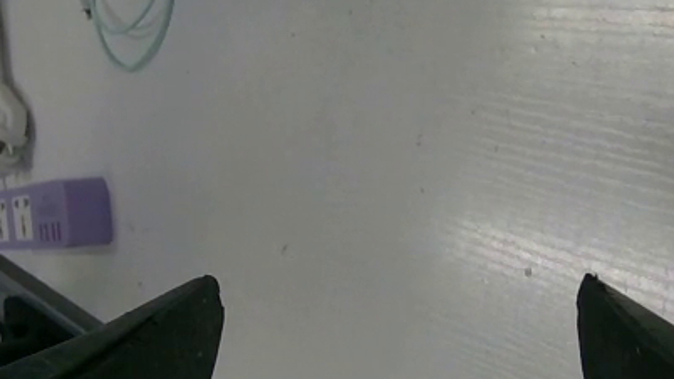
the purple power strip ahead of fingertips along the gripper's axis = 204 mm
lateral correction for the purple power strip = left
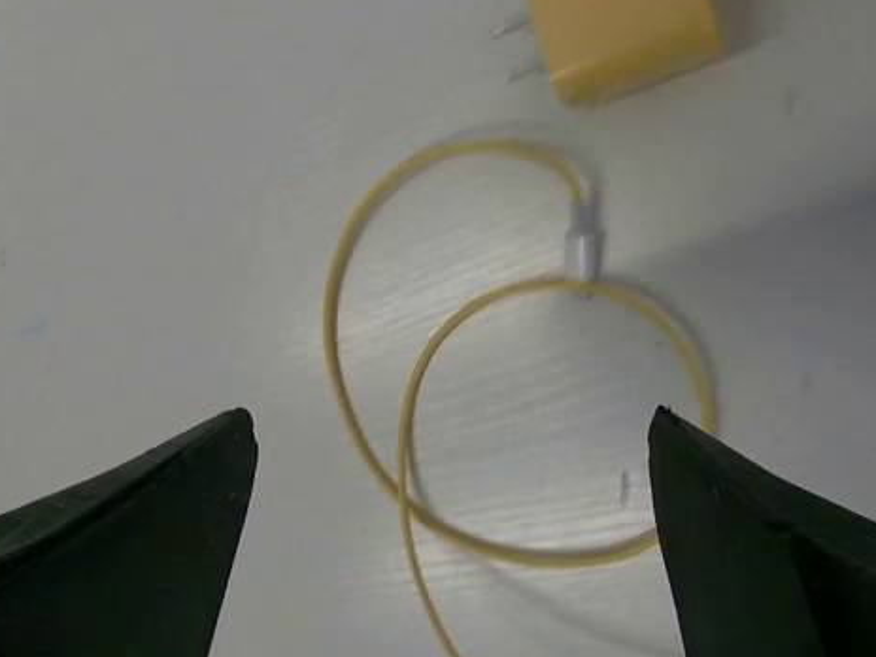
the small yellow plug ahead of fingertips along the gripper's axis = 93 mm
lateral correction for the small yellow plug = right
